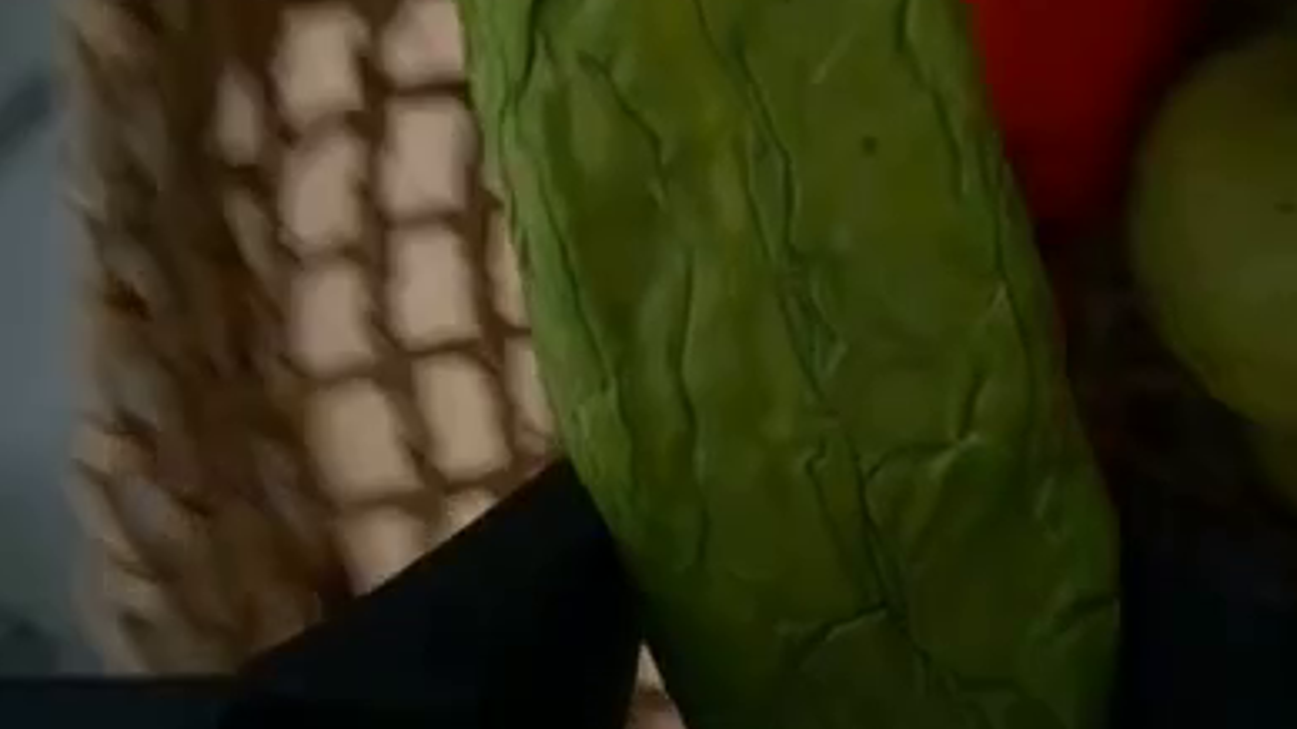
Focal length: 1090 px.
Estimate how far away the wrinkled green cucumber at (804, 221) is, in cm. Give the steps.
Real size ~ 3.8 cm
Endpoints: (525, 292), (1012, 169)
Size in pixels = sqrt((1012 - 525)**2 + (292 - 169)**2) = 502 px
Distance = focal length * real size / size in pixels = 1090 * 3.8 / 502 = 8.3 cm
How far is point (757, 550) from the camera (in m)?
0.08
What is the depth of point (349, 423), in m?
0.17
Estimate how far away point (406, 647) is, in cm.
6.2
